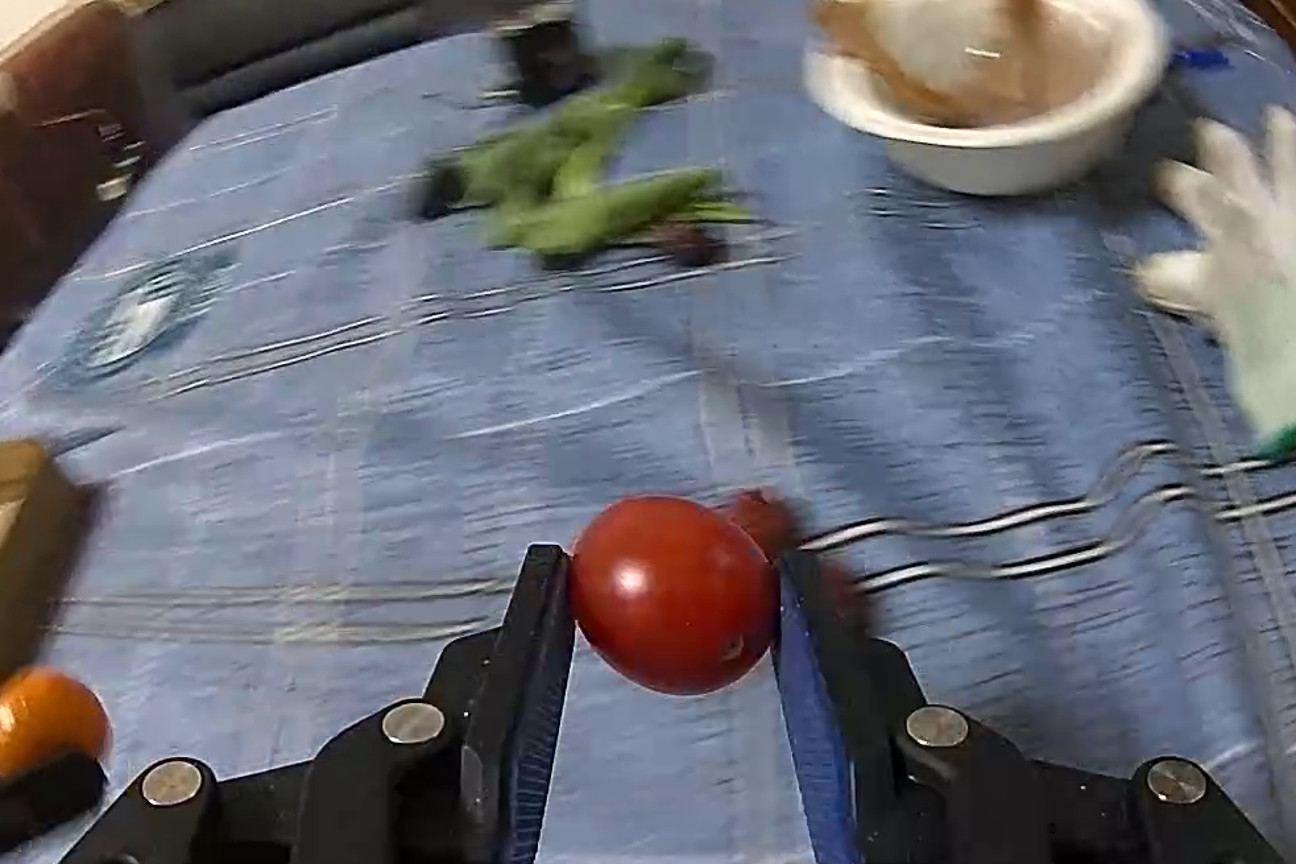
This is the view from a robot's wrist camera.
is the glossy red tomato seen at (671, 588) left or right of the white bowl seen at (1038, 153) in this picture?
left
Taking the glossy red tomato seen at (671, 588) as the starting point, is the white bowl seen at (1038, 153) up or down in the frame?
up
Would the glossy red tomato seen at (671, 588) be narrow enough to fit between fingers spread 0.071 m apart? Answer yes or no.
yes
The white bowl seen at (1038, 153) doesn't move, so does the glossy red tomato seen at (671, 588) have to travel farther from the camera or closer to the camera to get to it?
farther
